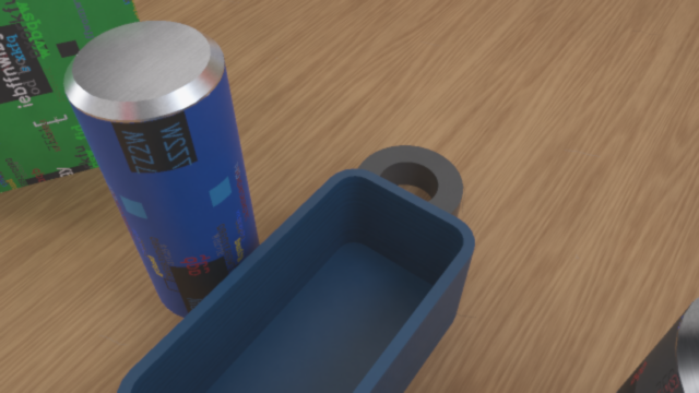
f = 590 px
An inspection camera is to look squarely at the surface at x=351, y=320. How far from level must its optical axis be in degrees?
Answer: 90°
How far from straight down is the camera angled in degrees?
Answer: 41°
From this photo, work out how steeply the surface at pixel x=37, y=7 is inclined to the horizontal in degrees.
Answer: 90°
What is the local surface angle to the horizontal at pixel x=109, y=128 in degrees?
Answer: 90°
